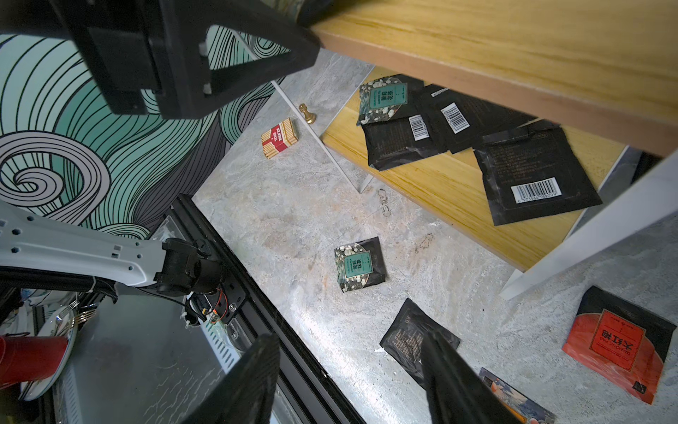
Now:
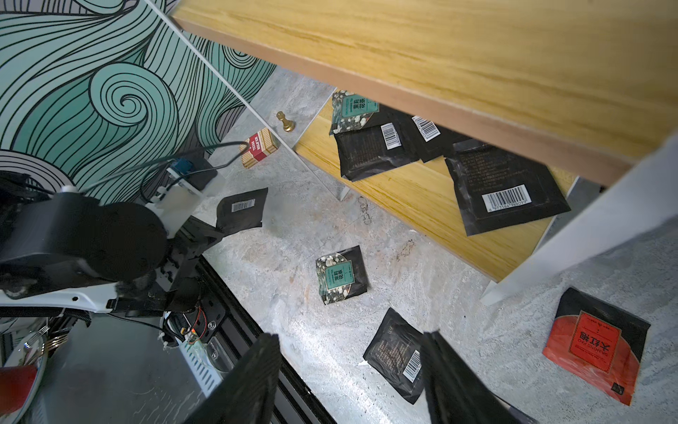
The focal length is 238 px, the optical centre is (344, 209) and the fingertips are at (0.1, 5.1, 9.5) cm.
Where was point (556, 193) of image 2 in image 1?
[588, 187]
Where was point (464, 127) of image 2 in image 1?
[524, 104]
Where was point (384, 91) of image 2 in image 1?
[444, 72]
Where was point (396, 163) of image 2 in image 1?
[424, 153]
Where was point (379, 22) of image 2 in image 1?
[439, 9]
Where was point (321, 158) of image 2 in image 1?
[348, 148]
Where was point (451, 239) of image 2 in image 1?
[477, 229]
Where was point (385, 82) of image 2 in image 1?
[447, 64]
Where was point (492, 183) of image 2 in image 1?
[521, 176]
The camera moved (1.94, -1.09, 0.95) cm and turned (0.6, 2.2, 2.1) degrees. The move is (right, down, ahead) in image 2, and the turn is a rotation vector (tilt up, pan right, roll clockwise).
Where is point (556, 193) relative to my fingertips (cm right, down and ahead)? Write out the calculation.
In image 1: (588, 187)
Lens distortion: small
Corrected for the turn = (588, 187) rotated by (-0.6, -2.2, -2.1) degrees = (569, 182)
Disparity in x = 569 - 556 = 13 px
Pixels from centre = 569 - 344 = 225 px
Depth = (focal length · move right - pixels from centre · move ahead) / disparity = (238 · 1.94 - 225 · 0.95) / 13 = (461.72 - 213.75) / 13 = 247.97 / 13 = 19.1 cm
Right of the camera ≈ 17.0 cm
Down from the camera ≈ -1.1 cm
Offset = (right, down, depth) - fingertips = (17.0, -1.1, 19.1) - (0.1, 5.1, 9.5) = (16.9, -6.2, 9.6) cm
Would the fingertips close on that exact spot? no
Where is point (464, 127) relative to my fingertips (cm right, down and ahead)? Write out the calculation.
In image 1: (524, 104)
Lens distortion: small
Corrected for the turn = (524, 104) rotated by (-0.6, -2.2, -2.1) degrees = (506, 104)
Disparity in x = 506 - 464 = 42 px
Pixels from centre = 506 - 344 = 162 px
Depth = (focal length · move right - pixels from centre · move ahead) / disparity = (238 · 1.94 - 162 · 0.95) / 42 = (461.72 - 153.9) / 42 = 307.82 / 42 = 7.3 cm
Right of the camera ≈ 3.7 cm
Down from the camera ≈ -2.3 cm
Offset = (right, down, depth) - fingertips = (3.7, -2.3, 7.3) - (0.1, 5.1, 9.5) = (3.6, -7.4, -2.2) cm
Would the fingertips close on that exact spot? no
